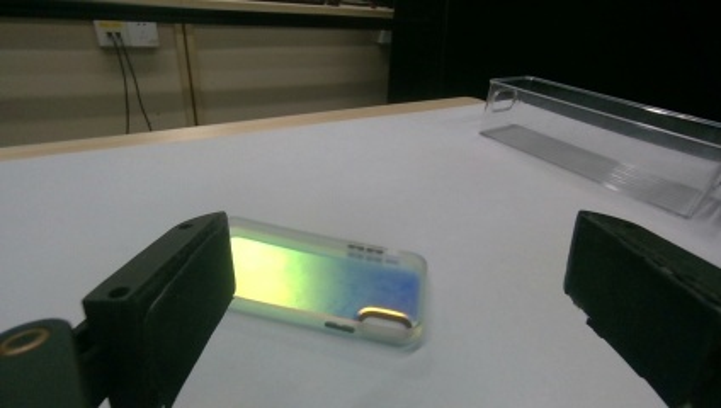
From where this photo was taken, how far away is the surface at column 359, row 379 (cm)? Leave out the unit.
18.1
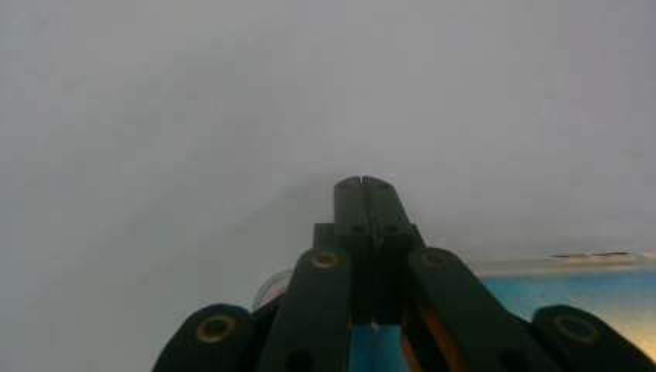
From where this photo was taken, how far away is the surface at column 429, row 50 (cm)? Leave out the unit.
13.8
